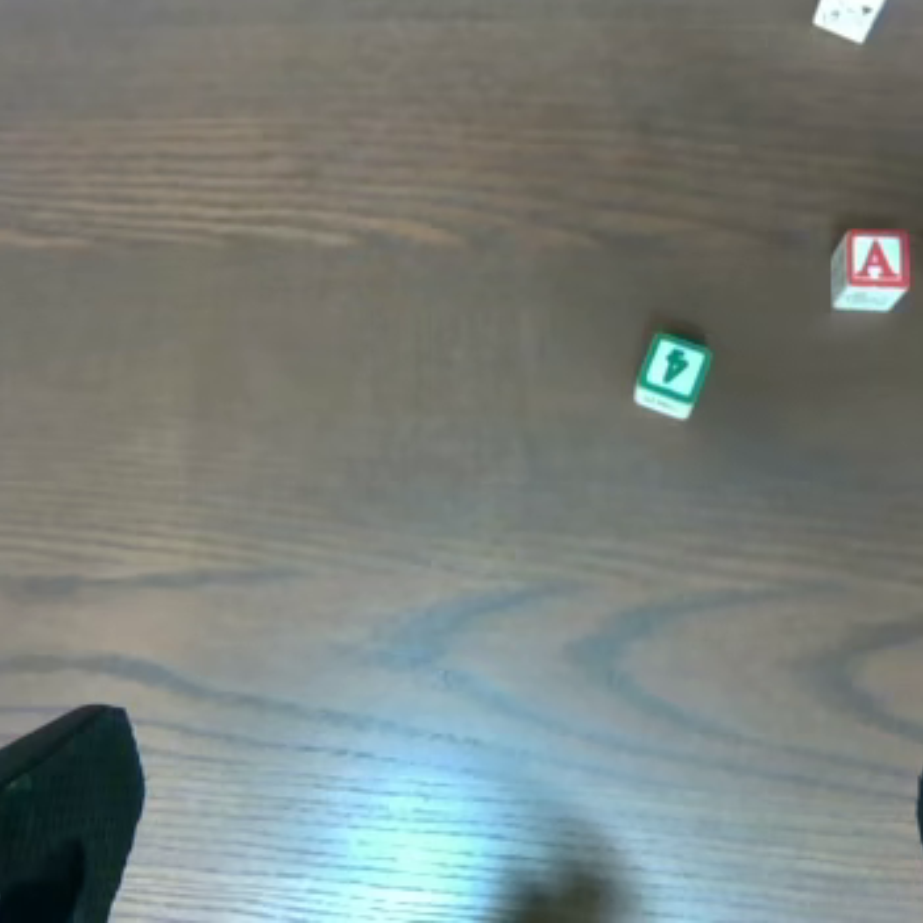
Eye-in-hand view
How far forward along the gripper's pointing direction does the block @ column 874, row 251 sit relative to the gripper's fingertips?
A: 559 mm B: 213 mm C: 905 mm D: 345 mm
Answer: D
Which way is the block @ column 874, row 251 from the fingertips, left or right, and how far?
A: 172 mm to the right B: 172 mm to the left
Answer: A
